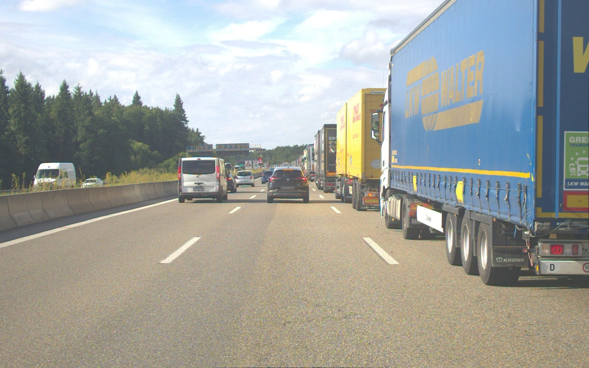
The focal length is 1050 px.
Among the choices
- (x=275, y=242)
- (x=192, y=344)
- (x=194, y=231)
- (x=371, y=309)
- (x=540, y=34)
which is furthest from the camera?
(x=194, y=231)

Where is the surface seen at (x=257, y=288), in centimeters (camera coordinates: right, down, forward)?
(-44, 134, 1318)

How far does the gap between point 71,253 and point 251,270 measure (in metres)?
4.72

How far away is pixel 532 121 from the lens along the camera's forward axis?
10.8 metres

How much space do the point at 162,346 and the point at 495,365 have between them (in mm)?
2841

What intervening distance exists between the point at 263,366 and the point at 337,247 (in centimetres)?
1175

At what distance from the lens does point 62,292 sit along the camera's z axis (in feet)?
42.4

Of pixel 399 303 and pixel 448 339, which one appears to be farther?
pixel 399 303

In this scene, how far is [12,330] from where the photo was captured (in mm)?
9874

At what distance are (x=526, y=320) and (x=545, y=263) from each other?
106 cm

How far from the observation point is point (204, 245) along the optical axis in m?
20.1

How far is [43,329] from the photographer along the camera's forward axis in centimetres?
995

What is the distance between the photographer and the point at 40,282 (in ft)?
45.9

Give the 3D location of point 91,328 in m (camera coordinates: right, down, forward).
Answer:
(-1.91, 1.41, 10.01)

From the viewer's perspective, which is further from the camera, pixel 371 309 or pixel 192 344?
pixel 371 309

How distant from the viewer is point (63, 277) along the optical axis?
14764 millimetres

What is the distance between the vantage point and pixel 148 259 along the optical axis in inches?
676

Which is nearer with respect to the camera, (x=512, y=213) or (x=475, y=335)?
(x=475, y=335)

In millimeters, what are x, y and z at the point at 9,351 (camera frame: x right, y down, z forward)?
(-2359, 1415, 8749)

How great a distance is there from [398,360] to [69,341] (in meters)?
2.94

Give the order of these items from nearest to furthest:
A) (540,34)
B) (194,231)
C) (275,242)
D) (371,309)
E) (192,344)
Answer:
(192,344)
(540,34)
(371,309)
(275,242)
(194,231)

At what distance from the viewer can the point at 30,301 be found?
12054 mm

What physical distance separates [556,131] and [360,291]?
3583 mm
